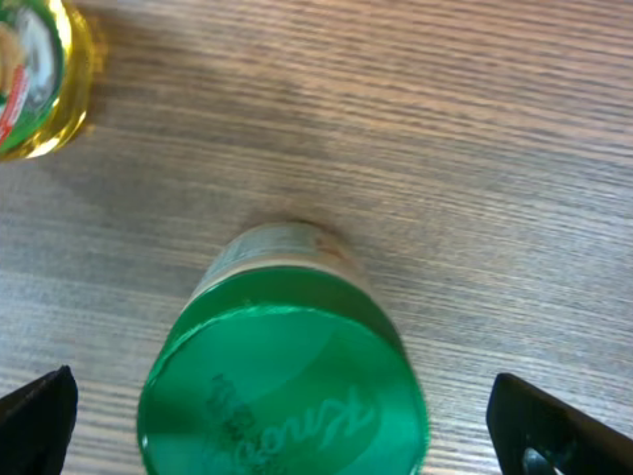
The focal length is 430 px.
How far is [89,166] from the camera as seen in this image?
0.525 ft

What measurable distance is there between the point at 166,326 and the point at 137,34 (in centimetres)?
11.5

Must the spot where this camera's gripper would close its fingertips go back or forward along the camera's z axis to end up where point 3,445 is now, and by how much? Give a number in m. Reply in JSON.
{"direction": "back", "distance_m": 0.028}

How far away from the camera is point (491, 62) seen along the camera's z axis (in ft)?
0.519

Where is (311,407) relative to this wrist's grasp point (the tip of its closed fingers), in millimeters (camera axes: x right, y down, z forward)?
(7, 1, -5)

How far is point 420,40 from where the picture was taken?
0.155 m

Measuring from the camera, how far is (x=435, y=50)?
156mm

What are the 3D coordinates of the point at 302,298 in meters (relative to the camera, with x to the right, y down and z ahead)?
(-0.003, 0.013, 0.089)

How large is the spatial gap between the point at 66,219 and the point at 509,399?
164 millimetres

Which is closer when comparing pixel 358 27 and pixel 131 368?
pixel 358 27

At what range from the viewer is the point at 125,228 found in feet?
0.547

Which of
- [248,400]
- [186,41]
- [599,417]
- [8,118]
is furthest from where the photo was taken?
[599,417]

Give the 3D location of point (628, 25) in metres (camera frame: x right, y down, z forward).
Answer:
(0.109, -0.074, 0.158)

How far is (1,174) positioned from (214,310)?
0.131 meters

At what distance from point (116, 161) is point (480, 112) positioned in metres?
0.139

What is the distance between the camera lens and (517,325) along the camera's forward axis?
18.3 cm

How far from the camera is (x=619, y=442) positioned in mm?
67

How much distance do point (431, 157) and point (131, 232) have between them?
122 millimetres

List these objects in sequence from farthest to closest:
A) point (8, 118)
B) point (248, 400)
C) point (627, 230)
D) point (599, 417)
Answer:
point (599, 417) → point (627, 230) → point (8, 118) → point (248, 400)

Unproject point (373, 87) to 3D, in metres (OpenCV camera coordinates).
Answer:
(0.021, -0.055, 0.158)

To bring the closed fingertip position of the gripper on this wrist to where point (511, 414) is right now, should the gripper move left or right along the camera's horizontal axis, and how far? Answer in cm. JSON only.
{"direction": "right", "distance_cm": 4.7}

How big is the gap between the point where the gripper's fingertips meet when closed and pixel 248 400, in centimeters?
0.8

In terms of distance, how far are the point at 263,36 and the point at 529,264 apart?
0.444ft

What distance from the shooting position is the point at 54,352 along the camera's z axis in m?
0.178

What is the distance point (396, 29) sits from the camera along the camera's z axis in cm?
15.4

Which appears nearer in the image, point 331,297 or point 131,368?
point 331,297

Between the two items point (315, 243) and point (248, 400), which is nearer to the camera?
point (248, 400)
